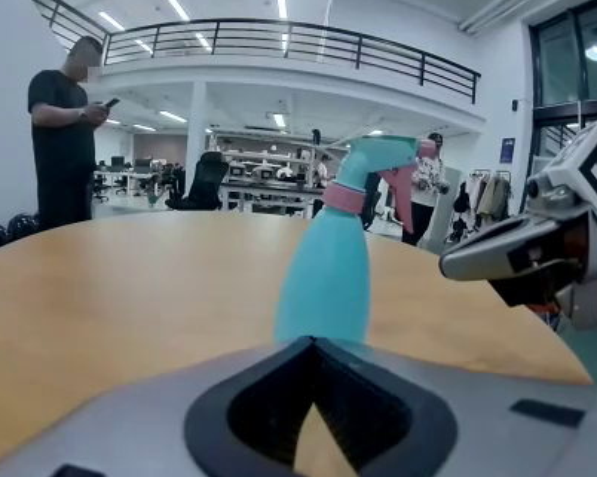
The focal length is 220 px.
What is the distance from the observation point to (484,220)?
9.848 ft

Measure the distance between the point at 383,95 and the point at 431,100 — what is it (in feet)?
2.868

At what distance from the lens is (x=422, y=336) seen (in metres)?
0.229

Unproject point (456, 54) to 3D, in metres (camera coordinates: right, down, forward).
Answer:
(2.812, -3.283, 2.749)

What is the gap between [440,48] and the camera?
275.5cm

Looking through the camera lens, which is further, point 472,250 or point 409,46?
point 409,46

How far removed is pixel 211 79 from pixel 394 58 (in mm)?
3180

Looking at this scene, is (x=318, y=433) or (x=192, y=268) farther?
(x=192, y=268)

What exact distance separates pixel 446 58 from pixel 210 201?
4583mm

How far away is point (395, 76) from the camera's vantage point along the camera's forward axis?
316.1cm

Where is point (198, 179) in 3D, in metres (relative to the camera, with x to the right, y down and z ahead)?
(-1.323, -0.775, 2.759)

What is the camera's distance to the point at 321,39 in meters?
3.016

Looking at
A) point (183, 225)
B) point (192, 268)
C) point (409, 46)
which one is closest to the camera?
point (192, 268)

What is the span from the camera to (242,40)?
10.428ft

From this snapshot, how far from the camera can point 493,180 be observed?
276.9cm

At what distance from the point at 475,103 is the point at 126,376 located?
5252 millimetres

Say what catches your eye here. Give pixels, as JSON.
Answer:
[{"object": "bottle", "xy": [325, 274]}, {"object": "person", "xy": [67, 149]}]

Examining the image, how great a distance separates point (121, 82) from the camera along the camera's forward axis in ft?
10.355
